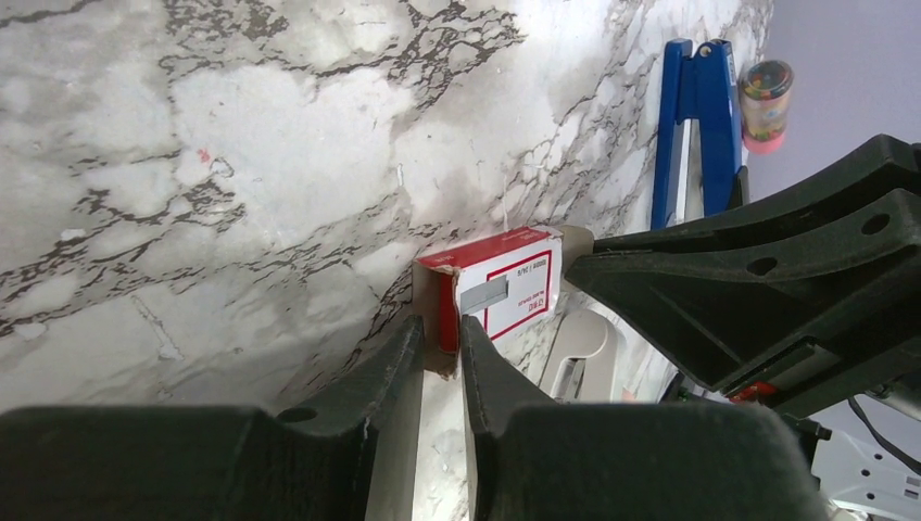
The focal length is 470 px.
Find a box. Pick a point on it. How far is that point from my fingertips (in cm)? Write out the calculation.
Where the fingertips would meet: pixel (441, 325), depth ≈ 14.9 cm
Box: pixel (490, 279), depth ≈ 16.2 cm
Forward = object depth - fingertip depth = 16.2 - 14.9 = 1.3 cm
Right of the fingertips ≈ 1.6 cm
Down from the fingertips ≈ -1.4 cm
Total distance = √(forward² + right² + down²) = √(1.3² + 1.6² + (-1.4)²) = 2.5 cm
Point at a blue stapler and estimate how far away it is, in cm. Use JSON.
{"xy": [698, 76], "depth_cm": 29.2}
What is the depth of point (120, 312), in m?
0.09
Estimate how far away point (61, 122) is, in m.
0.08
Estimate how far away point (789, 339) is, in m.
0.17
